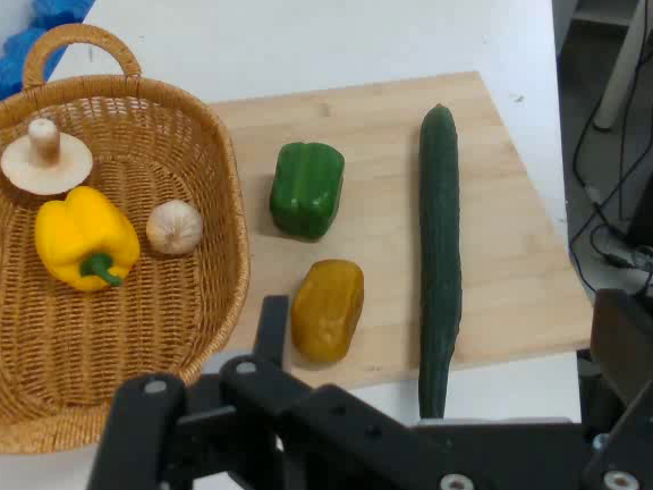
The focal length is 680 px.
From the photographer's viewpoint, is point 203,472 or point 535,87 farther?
point 535,87

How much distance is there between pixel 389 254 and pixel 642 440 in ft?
1.767

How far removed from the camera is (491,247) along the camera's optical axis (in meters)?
0.651

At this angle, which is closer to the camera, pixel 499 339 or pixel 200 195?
pixel 499 339

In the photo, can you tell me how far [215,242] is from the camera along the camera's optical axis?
626 mm

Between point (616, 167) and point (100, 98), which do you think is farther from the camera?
point (616, 167)

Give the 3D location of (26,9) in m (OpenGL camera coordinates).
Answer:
(-0.400, 0.315, -0.920)

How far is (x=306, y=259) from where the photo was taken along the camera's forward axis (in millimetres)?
638

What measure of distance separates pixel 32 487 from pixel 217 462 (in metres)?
0.452

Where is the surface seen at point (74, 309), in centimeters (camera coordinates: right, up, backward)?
(-21.7, -5.5, -59.5)

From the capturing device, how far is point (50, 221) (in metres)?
0.569

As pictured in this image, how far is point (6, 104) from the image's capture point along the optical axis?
64.6cm

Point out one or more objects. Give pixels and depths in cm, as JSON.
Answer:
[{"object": "cucumber", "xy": [440, 258], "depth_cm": 60.3}]

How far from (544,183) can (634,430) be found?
0.629m

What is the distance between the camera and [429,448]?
0.334ft

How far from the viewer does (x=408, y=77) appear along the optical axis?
0.794 metres

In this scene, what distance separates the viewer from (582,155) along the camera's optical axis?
1659 millimetres

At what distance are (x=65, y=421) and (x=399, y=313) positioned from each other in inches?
11.48
